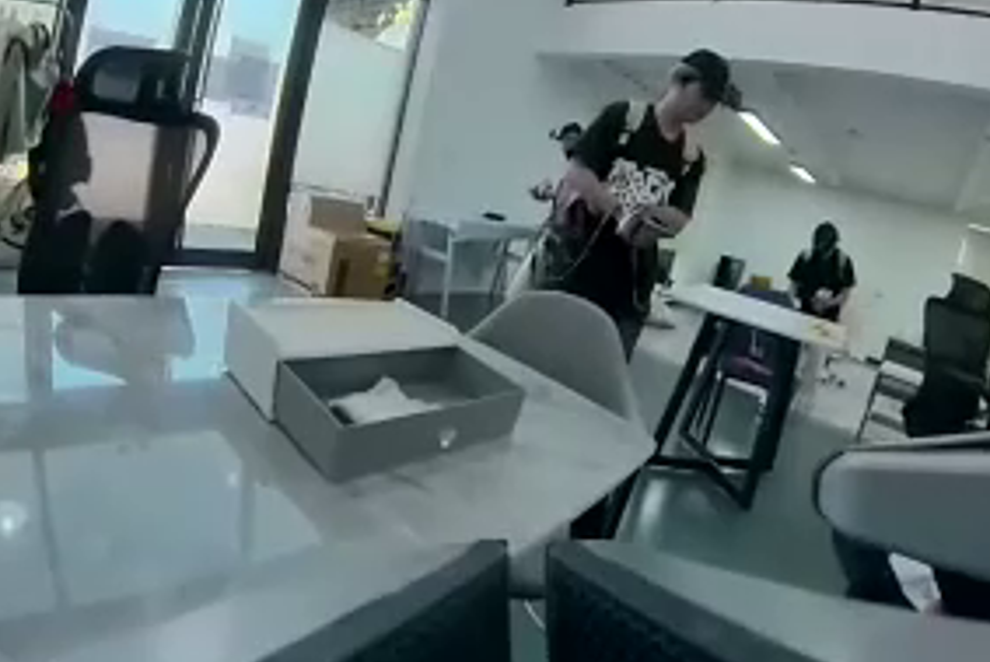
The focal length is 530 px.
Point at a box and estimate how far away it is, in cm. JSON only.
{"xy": [477, 404], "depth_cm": 52.5}
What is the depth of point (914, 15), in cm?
281.9
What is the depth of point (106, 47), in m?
1.02
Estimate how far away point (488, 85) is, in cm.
438.6
